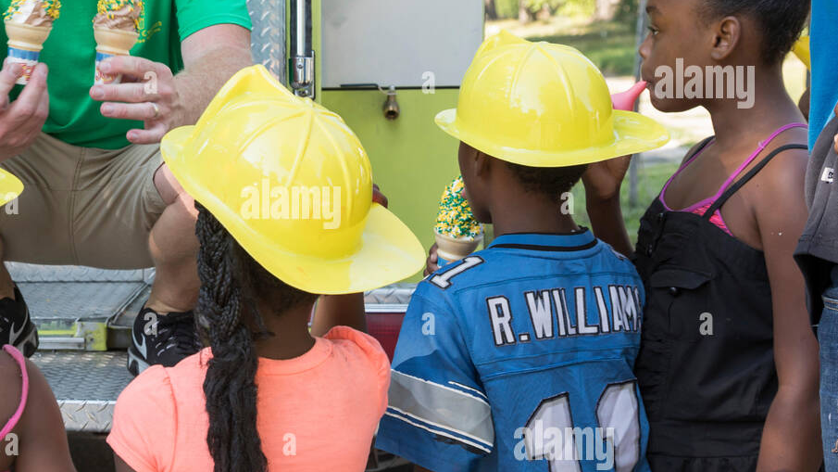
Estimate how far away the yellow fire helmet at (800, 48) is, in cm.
308.4
